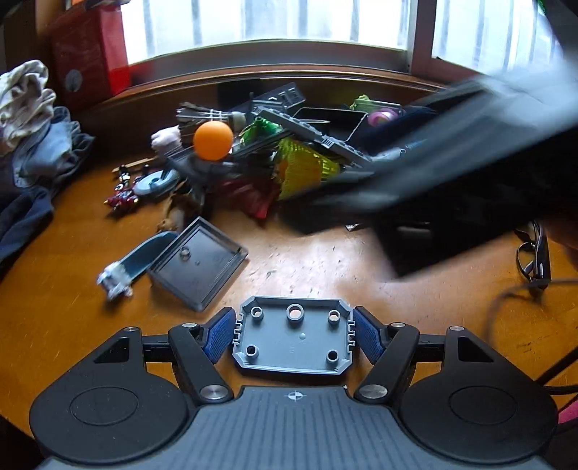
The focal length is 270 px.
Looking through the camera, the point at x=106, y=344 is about 7 centimetres away.
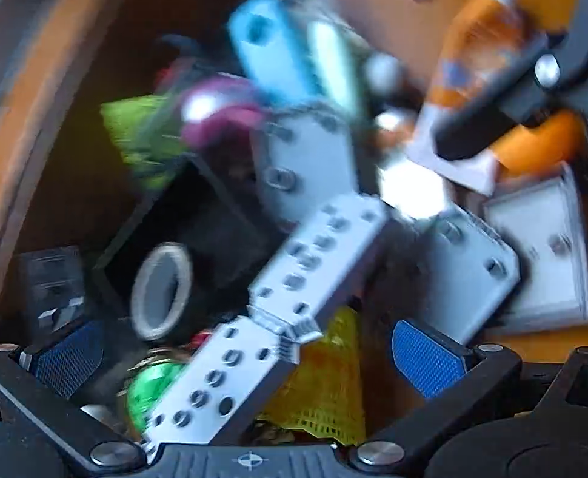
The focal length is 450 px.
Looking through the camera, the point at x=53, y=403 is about 7 centimetres away.
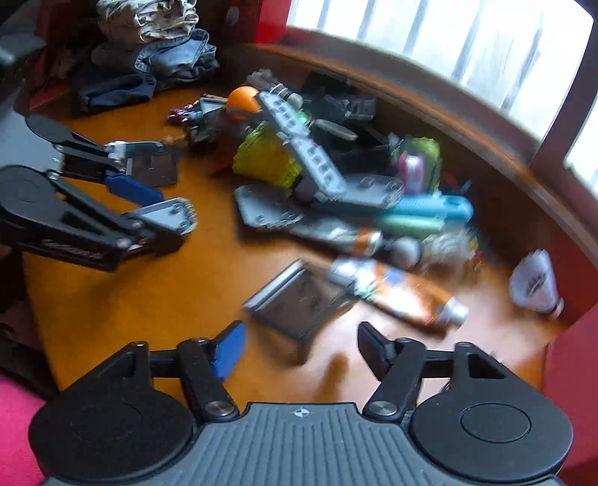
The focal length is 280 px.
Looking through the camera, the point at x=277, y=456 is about 4 centimetres away.
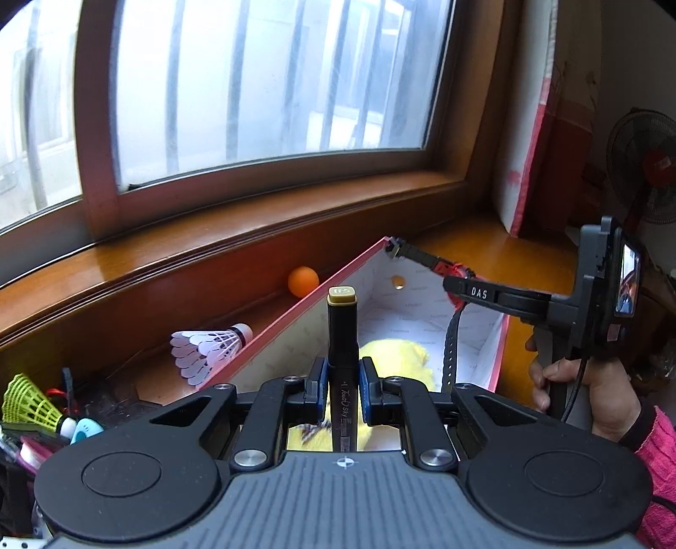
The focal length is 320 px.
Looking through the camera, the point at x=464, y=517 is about 4 centimetres away.
